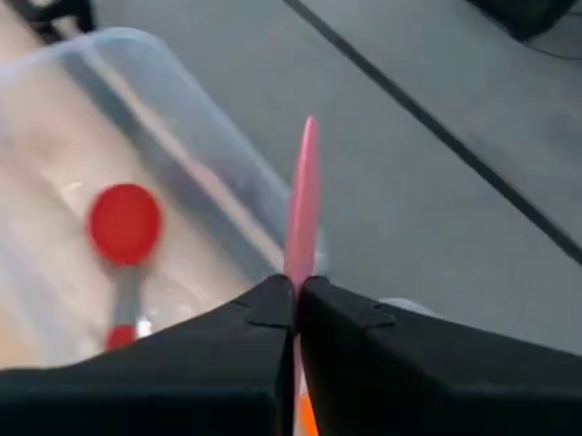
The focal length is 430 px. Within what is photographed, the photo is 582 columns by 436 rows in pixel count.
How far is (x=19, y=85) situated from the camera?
30.9 cm

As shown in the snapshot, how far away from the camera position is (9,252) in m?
0.376

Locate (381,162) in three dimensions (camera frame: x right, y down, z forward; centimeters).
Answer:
(34.5, -21.6, 172.0)

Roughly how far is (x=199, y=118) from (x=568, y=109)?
2362 millimetres

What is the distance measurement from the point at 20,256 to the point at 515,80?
2.347m

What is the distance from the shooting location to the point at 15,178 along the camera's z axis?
409mm

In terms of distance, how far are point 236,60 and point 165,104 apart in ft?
4.903

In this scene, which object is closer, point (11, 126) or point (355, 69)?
point (11, 126)

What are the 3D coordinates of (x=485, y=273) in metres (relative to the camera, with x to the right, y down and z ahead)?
(0.700, 0.202, 1.620)

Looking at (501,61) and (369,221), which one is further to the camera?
(501,61)

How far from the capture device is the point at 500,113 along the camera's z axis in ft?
6.703

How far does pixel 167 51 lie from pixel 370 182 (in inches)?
54.39

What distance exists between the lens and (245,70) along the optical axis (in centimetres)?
174.2

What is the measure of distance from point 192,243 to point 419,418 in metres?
0.399

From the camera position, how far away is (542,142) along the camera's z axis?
2031 mm

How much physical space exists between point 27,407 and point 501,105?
91.46 inches

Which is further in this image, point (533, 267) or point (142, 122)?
point (533, 267)

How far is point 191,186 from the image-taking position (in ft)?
1.507

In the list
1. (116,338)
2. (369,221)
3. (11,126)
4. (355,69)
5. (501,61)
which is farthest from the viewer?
(501,61)

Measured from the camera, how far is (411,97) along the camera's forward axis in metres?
1.928

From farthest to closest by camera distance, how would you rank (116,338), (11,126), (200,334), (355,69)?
(355,69), (11,126), (116,338), (200,334)

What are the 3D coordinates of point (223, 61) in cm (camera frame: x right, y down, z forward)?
(-27.5, -62.9, 173.2)

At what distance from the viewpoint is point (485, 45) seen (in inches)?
88.25
